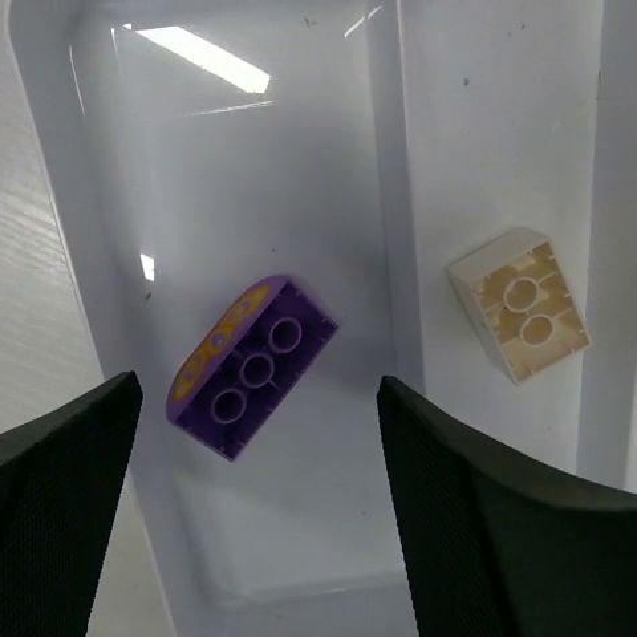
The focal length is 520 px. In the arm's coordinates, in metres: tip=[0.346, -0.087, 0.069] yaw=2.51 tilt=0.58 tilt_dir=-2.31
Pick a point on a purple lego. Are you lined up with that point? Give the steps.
Purple lego: pixel (252, 366)
Spot straight below the gripper: (254, 349)
Error right in the picture ≈ -0.001 m
Error up in the picture ≈ -0.007 m
Picture right, in the arm's axes = (cos(yaw), sin(yaw)) = (cos(2.51), sin(2.51)) = (-0.807, 0.590)
Picture up, in the arm's axes = (-sin(yaw), cos(yaw)) = (-0.590, -0.807)
Move = error right * picture right + error up * picture up = -0.001 * (-0.807, 0.590) + (-0.007) * (-0.590, -0.807) = (0.005, 0.005) m
New position = tip + move = (0.346, -0.087) + (0.005, 0.005) = (0.351, -0.082) m
Length of the move = sqrt(0.005^2 + 0.005^2) = 0.007 m
Lined up (within 0.02 m)? 0.007 < 0.02, so yes
